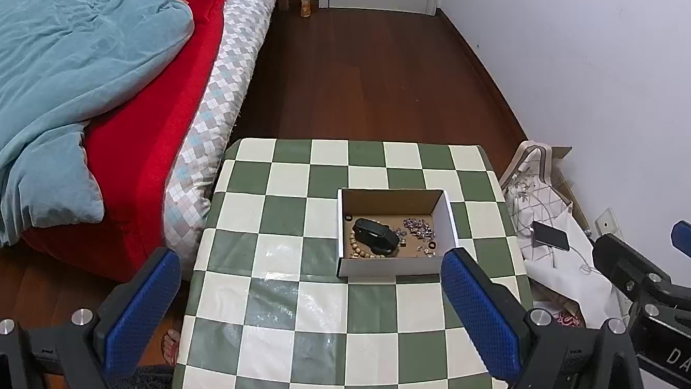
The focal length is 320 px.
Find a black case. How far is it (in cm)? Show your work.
Location: (374, 236)
Endpoints: (352, 230), (398, 245)
Apparent size = √((398 - 352)² + (245 - 230)²) = 48 px
Real size ≈ 7.5 cm
Distance = focal length · real size / apparent size = 320 · 7.5 / 48 = 50.0 cm
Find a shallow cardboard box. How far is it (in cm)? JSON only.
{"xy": [393, 267], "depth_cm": 43.2}
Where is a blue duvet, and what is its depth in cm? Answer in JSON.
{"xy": [64, 94], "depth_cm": 52.9}
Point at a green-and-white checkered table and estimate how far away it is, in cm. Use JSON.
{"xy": [306, 332], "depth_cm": 40.2}
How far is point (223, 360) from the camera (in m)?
0.369
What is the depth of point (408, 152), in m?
0.635
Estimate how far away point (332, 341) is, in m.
0.393
